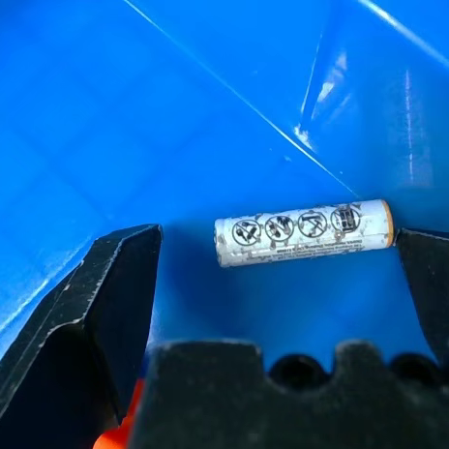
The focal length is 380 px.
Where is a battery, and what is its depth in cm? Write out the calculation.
Position in the image: (301, 233)
Endpoints: (215, 244), (392, 222)
Size in pixels = √((392 − 215)² + (244 − 222)²) = 178 px
Actual size ≈ 4.6 cm
Depth = focal length × actual size / size in pixels = 380 × 4.6 / 178 = 9.8 cm
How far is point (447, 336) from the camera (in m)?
0.077
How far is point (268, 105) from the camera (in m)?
0.109
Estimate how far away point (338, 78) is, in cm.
9.3
